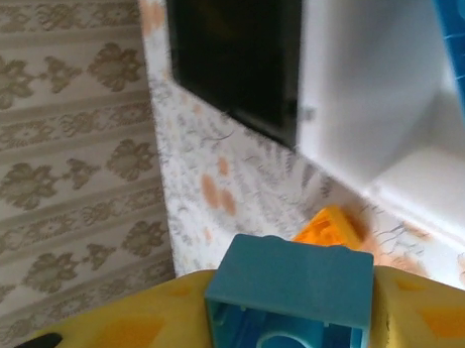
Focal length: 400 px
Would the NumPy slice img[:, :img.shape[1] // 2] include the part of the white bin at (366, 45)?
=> no
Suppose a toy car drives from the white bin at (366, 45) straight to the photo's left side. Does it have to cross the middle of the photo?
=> yes
